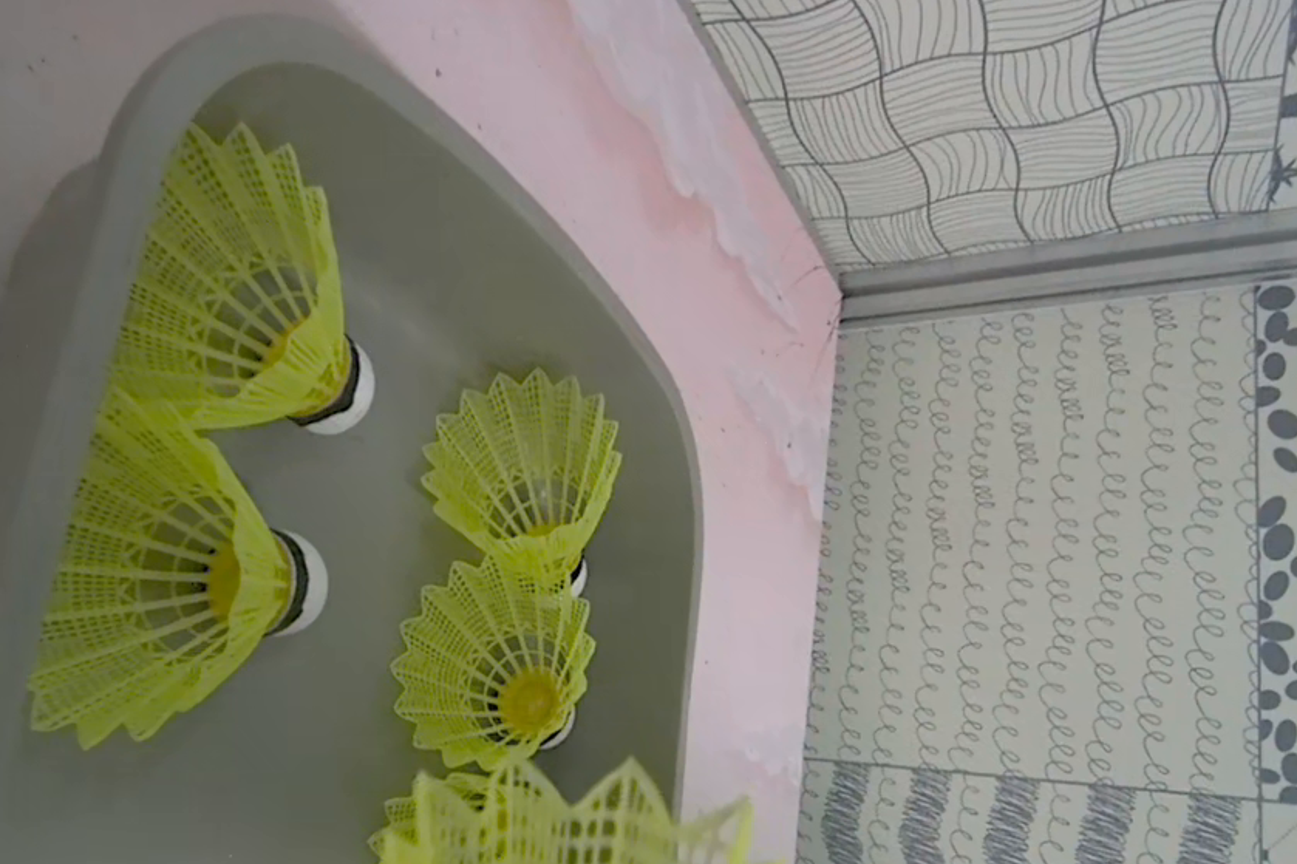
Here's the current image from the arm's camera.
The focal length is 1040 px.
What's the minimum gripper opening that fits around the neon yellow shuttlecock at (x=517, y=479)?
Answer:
The real-world width of the neon yellow shuttlecock at (x=517, y=479) is close to 6.1 centimetres.
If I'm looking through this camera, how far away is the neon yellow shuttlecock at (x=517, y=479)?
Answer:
The neon yellow shuttlecock at (x=517, y=479) is at a depth of 34.5 centimetres.
